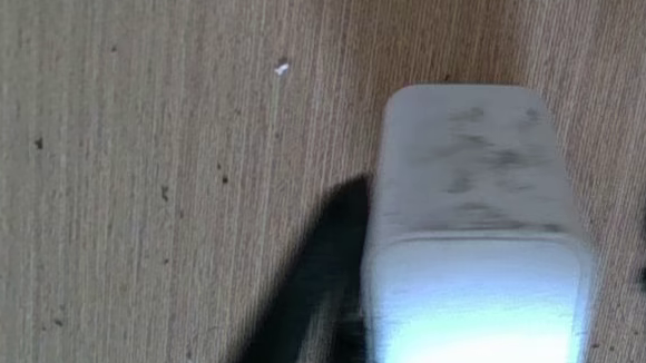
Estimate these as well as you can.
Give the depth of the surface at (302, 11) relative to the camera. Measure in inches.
In this image, the depth of the surface at (302, 11) is roughly 6 inches.
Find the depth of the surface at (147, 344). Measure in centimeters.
From where the picture was taken, the surface at (147, 344) is about 18 centimeters away.
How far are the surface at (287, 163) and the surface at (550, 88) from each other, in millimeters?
Going straight from the surface at (287, 163) to the surface at (550, 88) covers 61 millimeters.
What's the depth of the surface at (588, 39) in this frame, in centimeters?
The camera is separated from the surface at (588, 39) by 15 centimeters.
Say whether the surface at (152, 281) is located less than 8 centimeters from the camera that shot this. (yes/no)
no
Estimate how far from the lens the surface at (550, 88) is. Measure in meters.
The range from the camera to the surface at (550, 88) is 0.16 meters.
